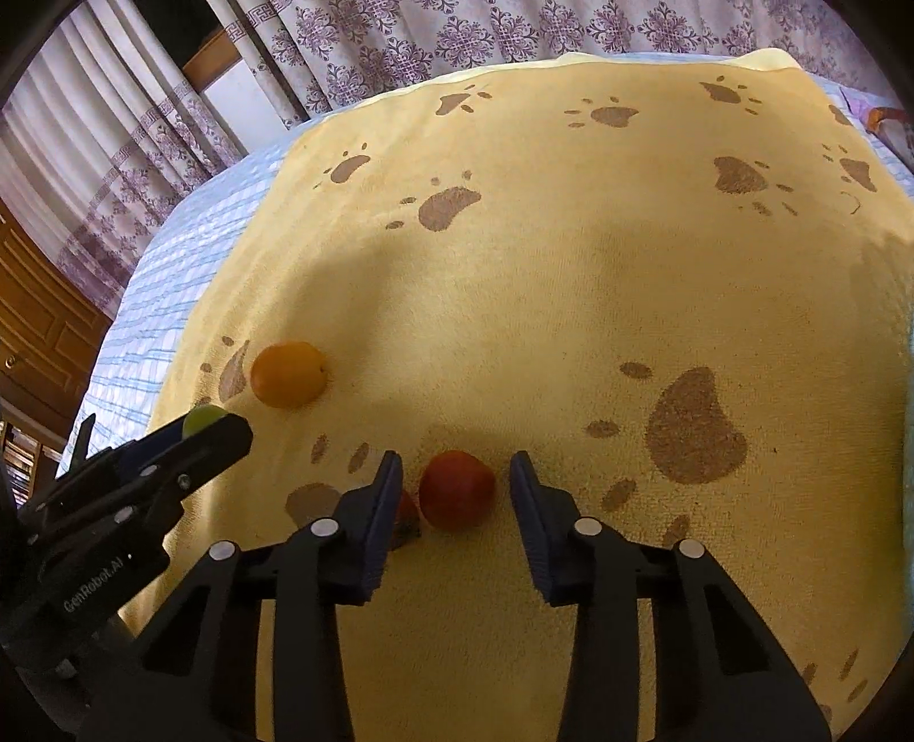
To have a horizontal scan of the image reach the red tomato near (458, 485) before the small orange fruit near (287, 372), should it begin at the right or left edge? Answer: Right.
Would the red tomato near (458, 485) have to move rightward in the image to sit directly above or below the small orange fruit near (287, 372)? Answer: No.
